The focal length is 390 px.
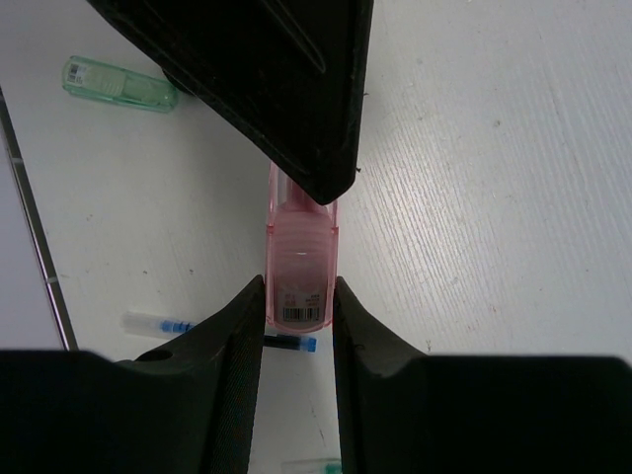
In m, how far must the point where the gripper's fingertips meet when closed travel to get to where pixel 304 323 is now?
0.01

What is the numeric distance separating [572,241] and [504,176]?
64 millimetres

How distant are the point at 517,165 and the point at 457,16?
11.4cm

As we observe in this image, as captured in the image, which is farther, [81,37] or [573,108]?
[81,37]

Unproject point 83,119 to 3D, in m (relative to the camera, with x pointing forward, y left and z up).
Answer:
(0.290, 0.176, 0.093)

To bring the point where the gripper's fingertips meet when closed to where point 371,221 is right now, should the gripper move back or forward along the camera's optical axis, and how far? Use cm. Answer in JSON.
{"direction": "forward", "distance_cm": 12.4}

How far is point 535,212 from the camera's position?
10.45 inches

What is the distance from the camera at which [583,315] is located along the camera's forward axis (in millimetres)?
262

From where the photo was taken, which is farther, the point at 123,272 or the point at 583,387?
the point at 123,272

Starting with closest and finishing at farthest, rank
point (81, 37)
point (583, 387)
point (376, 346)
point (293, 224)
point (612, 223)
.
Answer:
1. point (583, 387)
2. point (376, 346)
3. point (293, 224)
4. point (612, 223)
5. point (81, 37)

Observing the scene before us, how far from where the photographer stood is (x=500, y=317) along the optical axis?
0.874ft

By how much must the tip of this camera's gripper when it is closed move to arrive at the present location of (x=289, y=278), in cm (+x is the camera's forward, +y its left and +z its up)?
(-1.5, 0.3, 0.4)

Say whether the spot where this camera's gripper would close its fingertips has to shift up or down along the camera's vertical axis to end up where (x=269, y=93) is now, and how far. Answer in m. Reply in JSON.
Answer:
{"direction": "up", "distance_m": 0.053}

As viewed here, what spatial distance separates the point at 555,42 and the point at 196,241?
0.950 feet

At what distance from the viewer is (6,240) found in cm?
29.1

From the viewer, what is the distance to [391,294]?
0.892 ft

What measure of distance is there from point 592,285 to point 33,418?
314 mm

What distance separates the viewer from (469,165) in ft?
0.88

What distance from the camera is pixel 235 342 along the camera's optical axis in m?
0.09

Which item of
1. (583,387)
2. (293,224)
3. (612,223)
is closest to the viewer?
(583,387)

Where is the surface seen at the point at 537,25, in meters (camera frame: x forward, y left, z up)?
(0.267, -0.154, 0.152)

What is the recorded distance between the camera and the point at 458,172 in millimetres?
270

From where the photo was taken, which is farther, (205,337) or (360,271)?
(360,271)

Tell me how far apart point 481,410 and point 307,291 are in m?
0.11

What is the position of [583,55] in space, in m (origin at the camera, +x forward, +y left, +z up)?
(0.264, -0.184, 0.129)

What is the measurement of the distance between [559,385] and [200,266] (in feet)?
0.89

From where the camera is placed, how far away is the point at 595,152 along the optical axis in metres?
0.26
